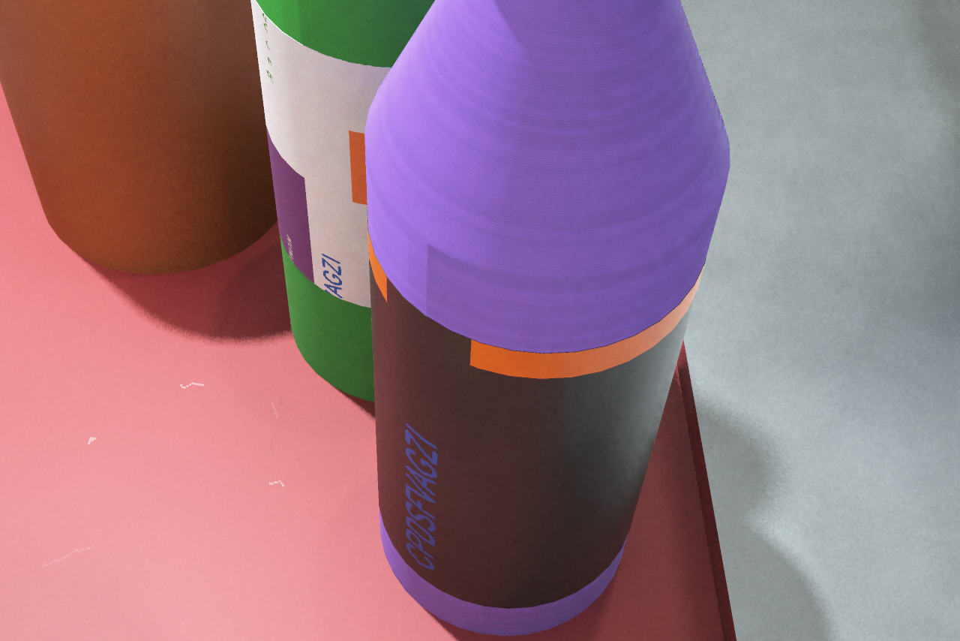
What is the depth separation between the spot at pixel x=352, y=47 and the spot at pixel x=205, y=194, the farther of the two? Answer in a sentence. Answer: I'd say 9.7 centimetres.
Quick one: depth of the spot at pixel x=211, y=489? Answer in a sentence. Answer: I'd estimate 32.3 centimetres.
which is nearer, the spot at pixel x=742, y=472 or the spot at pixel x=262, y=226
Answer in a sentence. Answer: The spot at pixel x=742, y=472 is in front.
